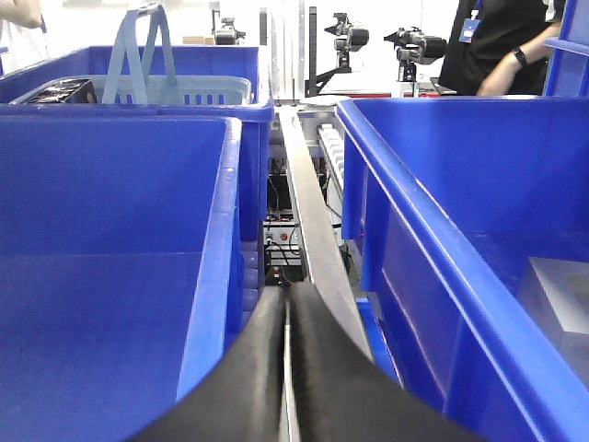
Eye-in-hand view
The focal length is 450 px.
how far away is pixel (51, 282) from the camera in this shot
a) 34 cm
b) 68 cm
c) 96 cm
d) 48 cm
d
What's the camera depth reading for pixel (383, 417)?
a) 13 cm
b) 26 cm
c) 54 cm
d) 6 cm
d
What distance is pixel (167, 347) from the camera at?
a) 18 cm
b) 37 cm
b
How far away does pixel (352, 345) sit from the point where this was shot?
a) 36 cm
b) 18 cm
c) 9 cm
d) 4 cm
c
